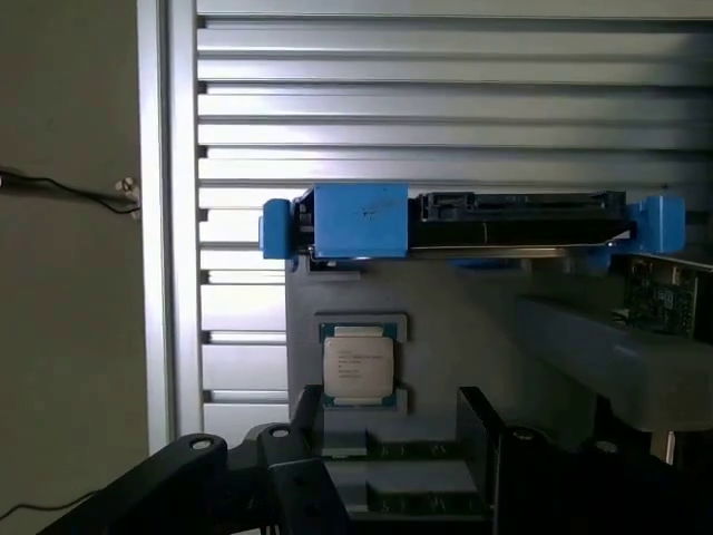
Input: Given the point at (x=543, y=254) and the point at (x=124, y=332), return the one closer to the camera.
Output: point at (x=543, y=254)
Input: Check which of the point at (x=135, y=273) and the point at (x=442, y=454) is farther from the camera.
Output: point at (x=135, y=273)
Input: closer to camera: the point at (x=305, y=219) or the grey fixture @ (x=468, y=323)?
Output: point at (x=305, y=219)
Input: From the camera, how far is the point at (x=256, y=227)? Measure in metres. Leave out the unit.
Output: 0.276
